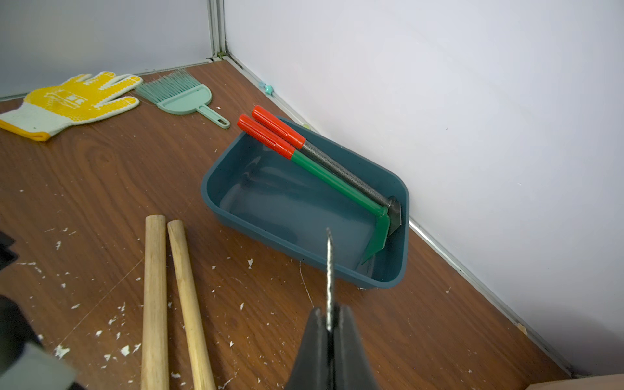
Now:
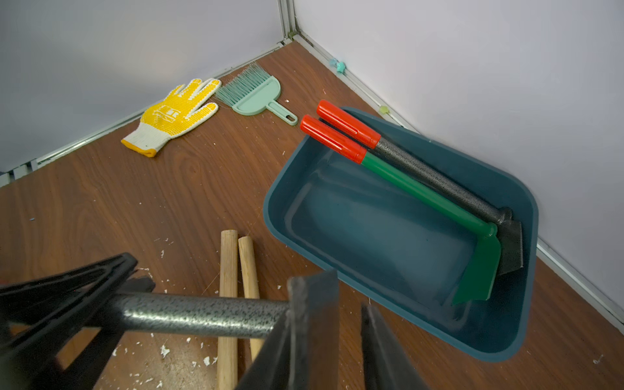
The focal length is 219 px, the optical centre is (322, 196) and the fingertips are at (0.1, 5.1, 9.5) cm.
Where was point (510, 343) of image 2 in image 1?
[397, 273]
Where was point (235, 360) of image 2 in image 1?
[165, 339]
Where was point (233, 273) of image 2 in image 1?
[161, 255]
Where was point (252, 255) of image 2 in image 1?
[183, 237]
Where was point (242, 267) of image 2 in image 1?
[173, 248]
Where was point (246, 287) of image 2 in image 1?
[178, 266]
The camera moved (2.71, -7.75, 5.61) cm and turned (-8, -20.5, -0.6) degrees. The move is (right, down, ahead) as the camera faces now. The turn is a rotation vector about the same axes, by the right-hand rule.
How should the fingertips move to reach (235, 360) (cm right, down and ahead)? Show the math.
In image 1: (165, 339)
Lens distortion: small
Corrected for the turn = (165, 339) rotated by (8, 20.5, 0.6) degrees = (268, 280)
Disparity in y = 280 - 360 = -80 px
Pixels from centre = 280 - 196 = 84 px
Depth = (focal length * move down - pixels from centre * move ahead) / disparity = (219 * (-7.75) - 84 * 5.61) / (-80) = (-1697.25 - 471.24) / (-80) = -2168.49 / (-80) = 27.1 cm
Right of the camera ~ -10.9 cm
Down from the camera ~ 19.0 cm
Offset = (right, down, depth) - fingertips = (-10.9, 19.0, 27.1) - (0.1, 5.1, 9.5) = (-11.0, 13.9, 17.6) cm
Between the fingers? no
